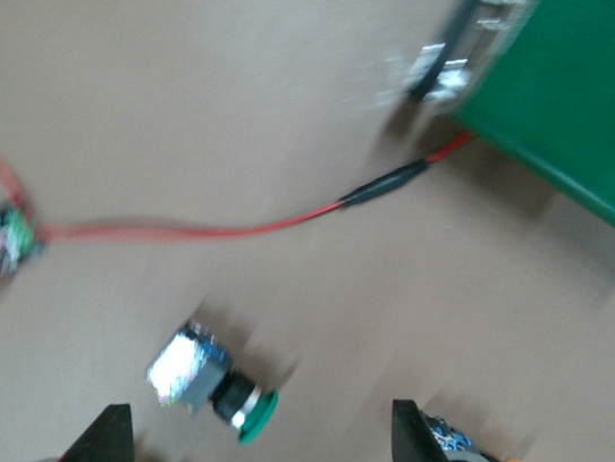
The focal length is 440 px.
[request] What's the depth to pixel column 187, row 47, in meters? Tell me briefly.
[reply] 0.266 m, roughly.
[request] How far into the scene is the green-capped button seen at column 204, row 376, counting from the camera, in meters? Tell me briefly.
[reply] The green-capped button seen at column 204, row 376 sits about 0.260 m away.
[request] Now find how far pixel column 512, row 166 is from the green-capped button seen at column 204, row 376. I need it in meters. Tell me briefly.
[reply] Roughly 0.232 m in a straight line.
[request] distance camera pixel column 62, row 36
I need it in meters. Tell me briefly.
[reply] Around 0.262 m.
[request] Check whether the distance from the camera to pixel column 607, row 73 is below 0.1 m.
[reply] No
[request] Give the depth of pixel column 42, row 160 relative to the camera. I need it in meters. Tell me briefly.
[reply] I'd say 0.269 m.
[request] I want to know how far pixel column 512, row 166 is from the camera. I need it in meters. Tell me briefly.
[reply] I'd say 0.284 m.
